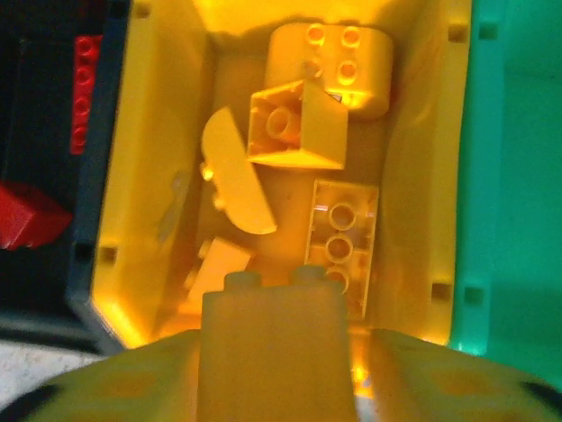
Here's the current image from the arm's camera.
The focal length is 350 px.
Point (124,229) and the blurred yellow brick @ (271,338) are 0.068 m apart.
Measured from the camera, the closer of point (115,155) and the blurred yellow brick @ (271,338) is the blurred yellow brick @ (271,338).
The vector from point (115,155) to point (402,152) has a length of 0.116 m.
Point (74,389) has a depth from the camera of 0.061 m.
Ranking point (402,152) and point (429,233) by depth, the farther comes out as point (402,152).
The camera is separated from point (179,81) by 0.151 m.
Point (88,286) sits 0.122 m from the camera.
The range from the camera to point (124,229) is 0.123 m.
